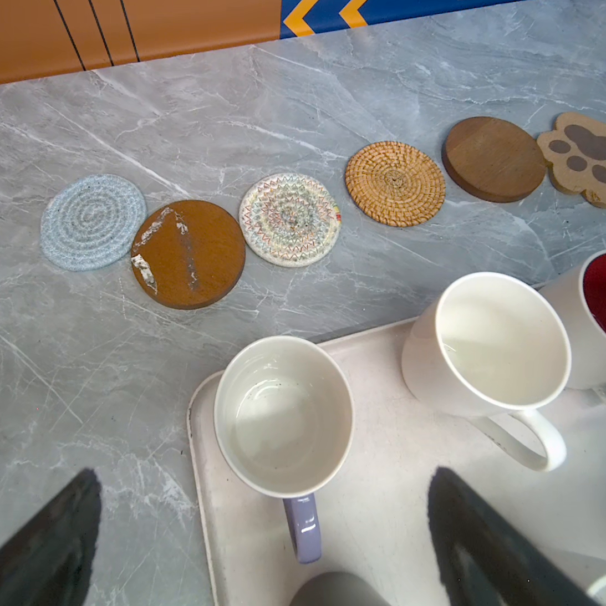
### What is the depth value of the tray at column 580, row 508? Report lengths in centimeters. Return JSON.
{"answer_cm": 28.3}

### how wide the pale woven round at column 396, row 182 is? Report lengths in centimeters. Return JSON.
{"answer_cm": 10.5}

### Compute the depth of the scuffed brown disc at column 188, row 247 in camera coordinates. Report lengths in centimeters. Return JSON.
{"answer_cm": 36.3}

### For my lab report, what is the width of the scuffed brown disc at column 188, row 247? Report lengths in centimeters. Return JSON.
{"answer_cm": 10.9}

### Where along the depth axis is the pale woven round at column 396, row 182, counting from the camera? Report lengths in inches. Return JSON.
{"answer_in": 16.0}

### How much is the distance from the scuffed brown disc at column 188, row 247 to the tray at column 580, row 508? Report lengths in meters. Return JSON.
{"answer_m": 0.376}

